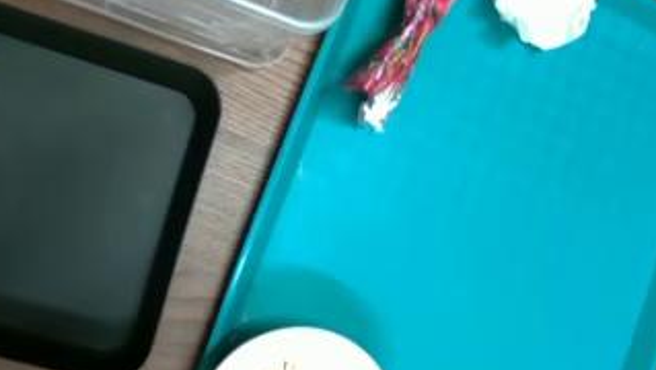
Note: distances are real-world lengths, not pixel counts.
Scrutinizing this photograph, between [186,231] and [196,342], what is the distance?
0.228 feet

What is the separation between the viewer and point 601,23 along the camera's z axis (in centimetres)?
50.2

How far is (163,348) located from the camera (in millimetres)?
402

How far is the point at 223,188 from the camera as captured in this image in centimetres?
41.6

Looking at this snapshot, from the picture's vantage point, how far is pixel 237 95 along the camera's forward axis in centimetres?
42.0

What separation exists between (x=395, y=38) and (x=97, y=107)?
185mm

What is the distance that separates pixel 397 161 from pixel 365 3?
10.6 cm

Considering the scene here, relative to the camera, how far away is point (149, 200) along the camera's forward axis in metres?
0.40

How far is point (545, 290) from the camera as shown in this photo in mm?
484

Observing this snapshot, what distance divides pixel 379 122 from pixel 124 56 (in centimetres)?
16.7

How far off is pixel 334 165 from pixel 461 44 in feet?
0.40

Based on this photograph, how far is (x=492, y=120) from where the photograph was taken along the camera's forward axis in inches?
18.68

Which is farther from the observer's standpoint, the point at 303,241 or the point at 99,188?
the point at 303,241

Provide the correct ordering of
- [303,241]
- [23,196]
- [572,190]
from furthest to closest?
[572,190] → [303,241] → [23,196]

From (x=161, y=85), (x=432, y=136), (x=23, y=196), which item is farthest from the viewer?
(x=432, y=136)

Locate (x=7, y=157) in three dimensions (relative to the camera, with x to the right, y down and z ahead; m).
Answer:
(-0.190, -0.017, 0.375)

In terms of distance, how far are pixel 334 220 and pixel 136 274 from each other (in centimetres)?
13.0

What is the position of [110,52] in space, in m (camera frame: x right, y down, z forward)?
(-0.132, -0.080, 0.391)

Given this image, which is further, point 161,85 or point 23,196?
point 161,85

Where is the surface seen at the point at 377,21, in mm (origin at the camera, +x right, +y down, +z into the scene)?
(31, -108, 449)

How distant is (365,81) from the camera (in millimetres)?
411

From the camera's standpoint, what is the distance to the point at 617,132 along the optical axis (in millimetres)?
505

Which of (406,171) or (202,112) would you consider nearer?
(202,112)
